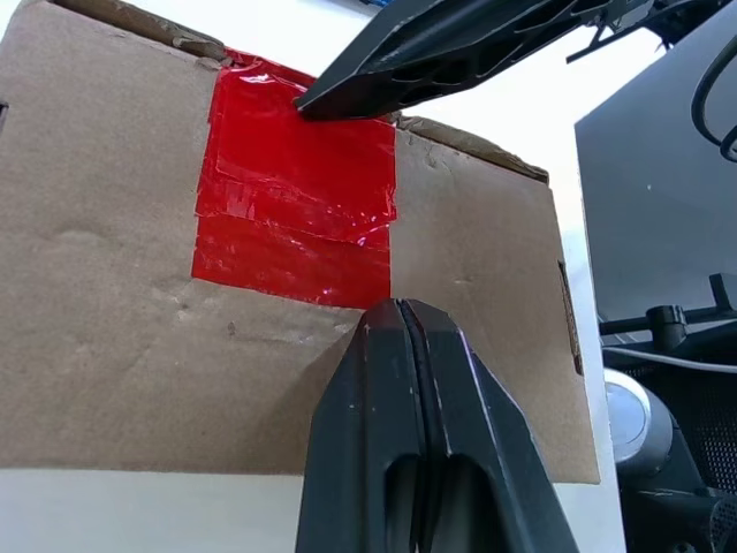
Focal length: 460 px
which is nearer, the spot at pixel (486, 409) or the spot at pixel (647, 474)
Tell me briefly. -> The spot at pixel (486, 409), it seems.
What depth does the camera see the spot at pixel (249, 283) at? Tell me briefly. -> The camera is 92 mm from the spot at pixel (249, 283).
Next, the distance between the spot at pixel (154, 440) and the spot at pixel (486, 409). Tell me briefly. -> Estimated: 54 mm.
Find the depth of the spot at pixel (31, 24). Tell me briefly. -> That's 90 mm.
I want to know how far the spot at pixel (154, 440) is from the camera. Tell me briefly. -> Roughly 75 mm from the viewpoint.
